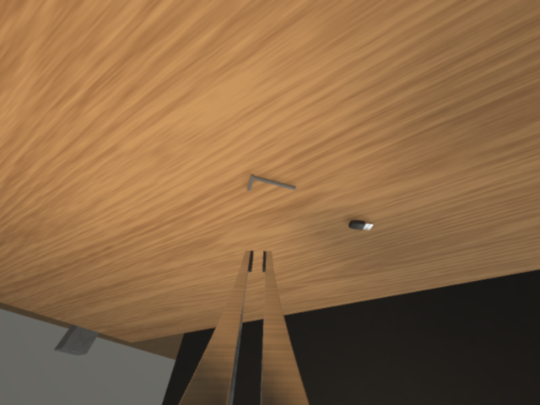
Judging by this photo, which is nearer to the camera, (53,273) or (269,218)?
(269,218)

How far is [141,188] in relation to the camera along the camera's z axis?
9.89 inches

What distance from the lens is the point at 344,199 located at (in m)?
0.255

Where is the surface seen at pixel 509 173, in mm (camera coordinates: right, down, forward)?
(281, -34, 225)

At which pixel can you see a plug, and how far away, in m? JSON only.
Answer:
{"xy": [360, 224], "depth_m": 0.274}

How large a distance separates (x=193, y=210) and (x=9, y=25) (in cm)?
21.7

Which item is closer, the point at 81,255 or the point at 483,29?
the point at 483,29

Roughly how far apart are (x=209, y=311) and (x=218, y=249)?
287 millimetres

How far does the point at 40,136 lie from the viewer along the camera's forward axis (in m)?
0.208

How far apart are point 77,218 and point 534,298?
3.295ft

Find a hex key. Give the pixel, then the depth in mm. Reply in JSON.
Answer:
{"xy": [268, 181], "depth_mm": 234}

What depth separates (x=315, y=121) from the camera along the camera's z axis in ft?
0.629

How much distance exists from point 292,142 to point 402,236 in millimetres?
239

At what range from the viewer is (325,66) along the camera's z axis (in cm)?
16.3

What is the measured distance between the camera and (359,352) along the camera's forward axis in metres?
0.573

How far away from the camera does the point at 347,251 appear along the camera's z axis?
329mm

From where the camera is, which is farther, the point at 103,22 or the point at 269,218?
the point at 269,218

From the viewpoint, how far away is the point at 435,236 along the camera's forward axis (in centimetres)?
29.9

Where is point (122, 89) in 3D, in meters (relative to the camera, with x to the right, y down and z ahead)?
(-0.136, -0.105, 0.177)
